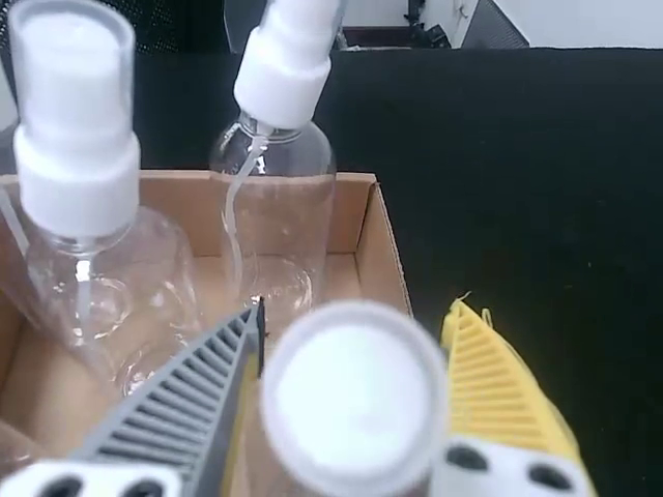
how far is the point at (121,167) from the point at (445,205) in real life Looks like 22.2 centimeters.
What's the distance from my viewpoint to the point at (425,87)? Approximately 35.9 centimeters.
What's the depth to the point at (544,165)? Looks like 31.0 centimeters.
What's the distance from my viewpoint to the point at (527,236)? Approximately 26.9 centimeters.
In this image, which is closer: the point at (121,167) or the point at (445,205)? That would be the point at (121,167).
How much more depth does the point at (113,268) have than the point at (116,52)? By about 4.0 centimeters.
